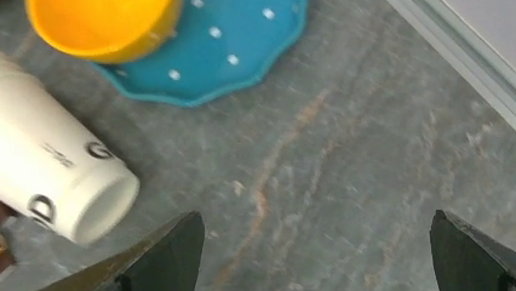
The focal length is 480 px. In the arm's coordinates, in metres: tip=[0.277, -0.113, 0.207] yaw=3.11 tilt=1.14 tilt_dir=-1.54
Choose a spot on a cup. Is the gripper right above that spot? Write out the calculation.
Cup: pixel (7, 138)
Spot straight below the gripper: (356, 258)
Error right in the picture: about -0.220 m
Error up in the picture: about 0.076 m
Picture right, in the arm's axes = (cos(yaw), sin(yaw)) = (cos(3.11), sin(3.11)) = (-1.000, 0.032)
Picture up, in the arm's axes = (-sin(yaw), cos(yaw)) = (-0.032, -1.000)
Move = error right * picture right + error up * picture up = -0.220 * (-1.000, 0.032) + 0.076 * (-0.032, -1.000) = (0.218, -0.083) m
New position = tip + move = (0.277, -0.113) + (0.218, -0.083) = (0.495, -0.196) m
Distance to move = sqrt(0.218^2 + (-0.083)^2) = 0.233 m
Lined up (within 0.02 m)? 0.233 >= 0.02, so no
